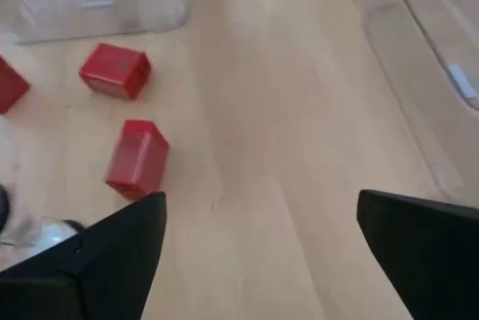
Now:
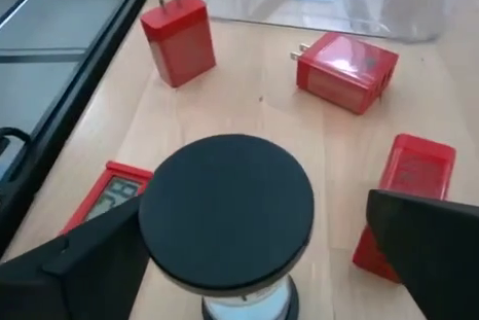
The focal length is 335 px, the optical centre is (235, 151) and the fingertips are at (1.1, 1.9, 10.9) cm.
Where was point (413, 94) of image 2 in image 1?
[168, 72]
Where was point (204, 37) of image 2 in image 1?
[8, 72]
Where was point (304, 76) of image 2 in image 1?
[89, 83]
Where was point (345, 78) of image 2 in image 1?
[110, 80]
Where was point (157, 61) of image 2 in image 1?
out of view
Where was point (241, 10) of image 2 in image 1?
[40, 33]
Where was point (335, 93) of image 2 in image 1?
[112, 89]
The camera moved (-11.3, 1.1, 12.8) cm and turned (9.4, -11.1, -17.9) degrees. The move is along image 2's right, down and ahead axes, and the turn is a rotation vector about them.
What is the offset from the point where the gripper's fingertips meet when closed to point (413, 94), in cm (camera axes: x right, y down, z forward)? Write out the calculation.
Match in image 1: (168, 72)
Lens distortion: small
Without the rotation = (168, 72) rotated by (-9.4, 11.1, 17.9) degrees = (252, 122)
Parallax in x = 252 - 413 = -161 px
Pixels from centre = 252 - 235 = 17 px
Depth = (focal length · move right - pixels from centre · move ahead) / parallax = (335 · (-11.3) - 17 · 12.8) / (-161) = (-3785.5 - 217.6) / (-161) = -4003.1 / (-161) = 24.9 cm
Right of the camera ≈ 13.4 cm
Down from the camera ≈ -4.3 cm
From the fingertips = (right, down, depth) - fingertips = (13.4, -4.3, 24.9) - (1.1, 1.9, 10.9) = (12.3, -6.2, 14.0) cm
Between the fingers? no
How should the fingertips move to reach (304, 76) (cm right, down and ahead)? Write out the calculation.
Match in image 1: (89, 83)
Lens distortion: small
Without the rotation = (89, 83) rotated by (-9.4, 11.1, 17.9) degrees = (180, 112)
Parallax in x = 180 - 304 = -124 px
Pixels from centre = 180 - 235 = -55 px
Depth = (focal length · move right - pixels from centre · move ahead) / parallax = (335 · (-11.3) - (-55) · 12.8) / (-124) = (-3785.5 - (-704)) / (-124) = -3081.5 / (-124) = 24.9 cm
Right of the camera = (x - centre x) · depth / focal length = (304 - 235) · 24.9 / 335 = 5.1 cm
Down from the camera = (y - centre y) · depth / focal length = (76 - 151) · 24.9 / 335 = -5.6 cm
From the fingertips = (right, down, depth) - fingertips = (5.1, -5.6, 24.9) - (1.1, 1.9, 10.9) = (4.0, -7.5, 14.0) cm
Between the fingers? no
